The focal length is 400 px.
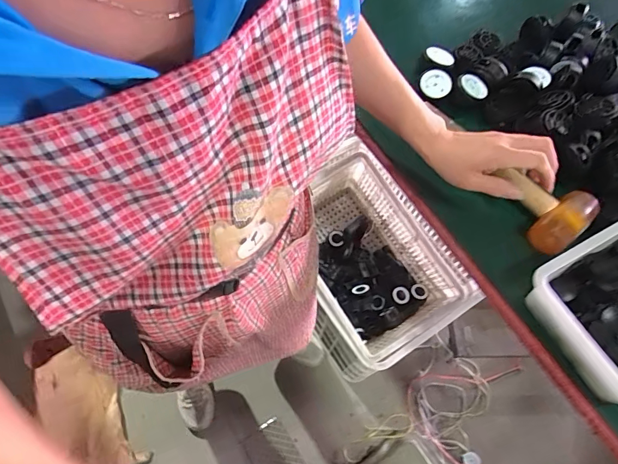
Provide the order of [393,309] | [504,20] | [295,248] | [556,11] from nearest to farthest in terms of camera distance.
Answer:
[295,248]
[556,11]
[504,20]
[393,309]

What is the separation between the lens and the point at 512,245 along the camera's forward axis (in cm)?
53.8

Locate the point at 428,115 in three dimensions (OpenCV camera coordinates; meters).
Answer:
(0.143, -0.139, 0.474)

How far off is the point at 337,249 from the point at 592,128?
743 millimetres

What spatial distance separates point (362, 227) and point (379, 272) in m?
0.140

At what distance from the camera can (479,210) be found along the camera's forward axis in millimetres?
565

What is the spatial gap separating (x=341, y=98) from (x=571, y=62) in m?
0.513

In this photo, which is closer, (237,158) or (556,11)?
(237,158)

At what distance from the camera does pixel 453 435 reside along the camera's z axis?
1.229m

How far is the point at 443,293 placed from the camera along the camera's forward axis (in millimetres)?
1055

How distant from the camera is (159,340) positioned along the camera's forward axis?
42.6 centimetres

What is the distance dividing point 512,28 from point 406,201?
501mm

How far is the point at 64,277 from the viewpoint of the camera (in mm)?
232

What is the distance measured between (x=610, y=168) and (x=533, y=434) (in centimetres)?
110.6

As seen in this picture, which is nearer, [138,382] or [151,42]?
[151,42]

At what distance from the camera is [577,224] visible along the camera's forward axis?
48.2cm

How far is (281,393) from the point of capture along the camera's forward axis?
1.248m

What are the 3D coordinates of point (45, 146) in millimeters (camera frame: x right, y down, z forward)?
(-117, -38, 176)

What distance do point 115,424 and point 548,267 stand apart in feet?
3.962

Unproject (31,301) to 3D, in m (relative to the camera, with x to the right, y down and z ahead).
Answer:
(-0.160, 0.040, 0.228)

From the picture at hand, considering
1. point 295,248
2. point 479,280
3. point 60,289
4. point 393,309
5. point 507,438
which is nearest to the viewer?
point 60,289

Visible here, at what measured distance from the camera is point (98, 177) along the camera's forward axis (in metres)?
0.196
